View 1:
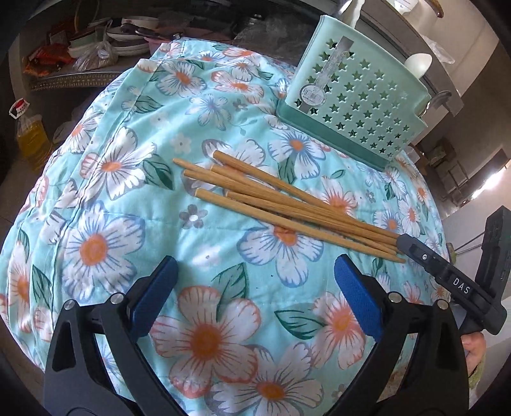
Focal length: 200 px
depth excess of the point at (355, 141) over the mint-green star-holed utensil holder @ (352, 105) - 0.035 m
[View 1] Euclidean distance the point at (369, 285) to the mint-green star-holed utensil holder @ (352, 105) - 0.186 m
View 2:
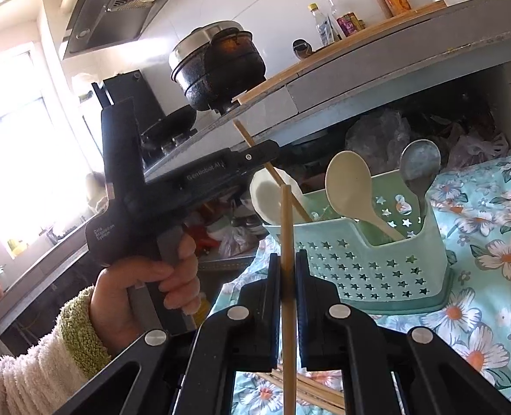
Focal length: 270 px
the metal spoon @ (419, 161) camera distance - 0.171 m
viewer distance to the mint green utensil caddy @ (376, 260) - 0.220 m
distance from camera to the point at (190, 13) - 1.016 m
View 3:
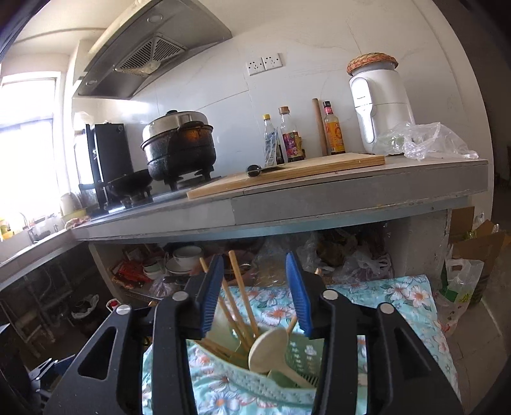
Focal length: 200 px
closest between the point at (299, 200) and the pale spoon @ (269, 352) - the pale spoon @ (269, 352)
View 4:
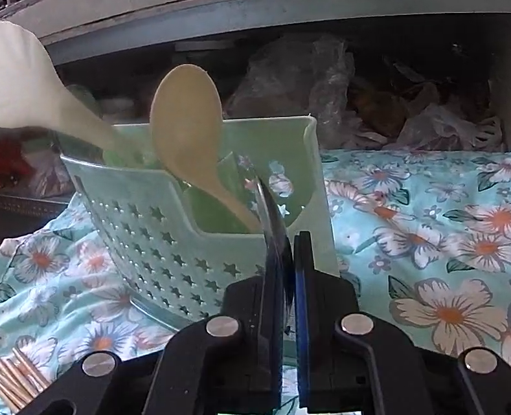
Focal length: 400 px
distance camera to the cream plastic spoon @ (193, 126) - 0.198 m
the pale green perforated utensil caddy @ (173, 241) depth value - 0.222 m
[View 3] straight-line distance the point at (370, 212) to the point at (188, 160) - 0.545 m
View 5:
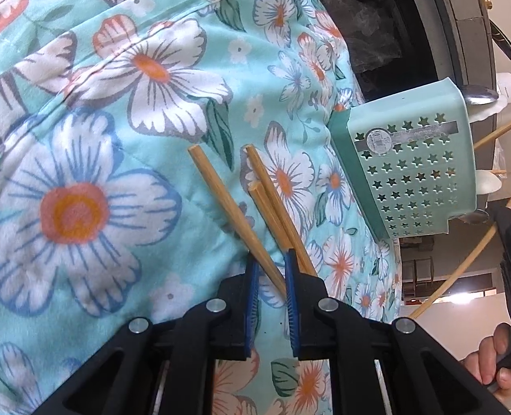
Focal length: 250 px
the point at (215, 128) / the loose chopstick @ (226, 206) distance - 0.034 m
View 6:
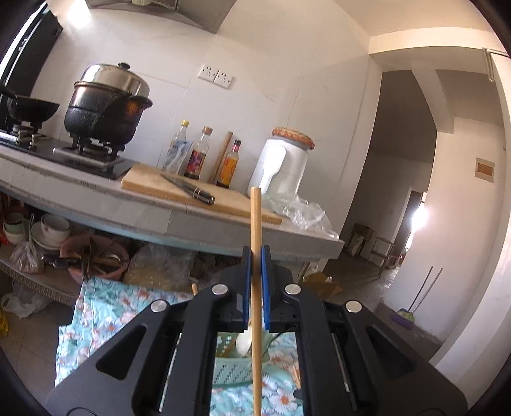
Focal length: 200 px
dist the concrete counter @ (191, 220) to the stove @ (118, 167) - 0.281 m
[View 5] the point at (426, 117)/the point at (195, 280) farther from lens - the point at (426, 117)
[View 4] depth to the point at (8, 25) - 0.201 m
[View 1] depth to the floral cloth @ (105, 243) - 0.090 m
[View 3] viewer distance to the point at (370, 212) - 0.306 m
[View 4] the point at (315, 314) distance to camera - 0.089 m
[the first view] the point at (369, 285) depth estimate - 0.077 m
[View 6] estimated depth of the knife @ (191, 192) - 0.412 m
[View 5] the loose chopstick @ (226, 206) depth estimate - 0.103 m
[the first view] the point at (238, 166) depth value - 0.152 m
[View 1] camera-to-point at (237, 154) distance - 0.160 m
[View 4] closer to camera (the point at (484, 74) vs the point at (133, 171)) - the point at (133, 171)
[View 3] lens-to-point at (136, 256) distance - 1.039 m
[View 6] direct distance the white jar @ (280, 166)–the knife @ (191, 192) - 0.470 m
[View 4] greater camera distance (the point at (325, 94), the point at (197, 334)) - the point at (325, 94)
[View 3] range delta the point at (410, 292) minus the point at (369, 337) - 0.248 m
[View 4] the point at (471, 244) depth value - 0.288 m
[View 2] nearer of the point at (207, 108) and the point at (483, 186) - the point at (483, 186)
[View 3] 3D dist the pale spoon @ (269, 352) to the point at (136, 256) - 1.158 m
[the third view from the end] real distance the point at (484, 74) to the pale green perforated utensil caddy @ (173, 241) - 0.575 m
